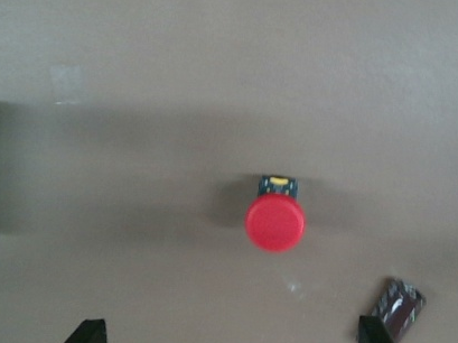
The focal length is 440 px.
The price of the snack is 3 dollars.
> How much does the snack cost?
The snack costs 3 dollars.
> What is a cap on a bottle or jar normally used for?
It is used to close the container and keep its contents from spilling.
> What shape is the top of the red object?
Round, like a circle
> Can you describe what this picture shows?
A round red object with a small dark blue item touching it sits on a plain greyish surface, with a shiny dark wrapped item near the bottom right and black gripper tips at the bottom edge.
> From what the wrist cam shows, up or down to be dead-on the red button located at (273, 222)? Return JSON.
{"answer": "up"}
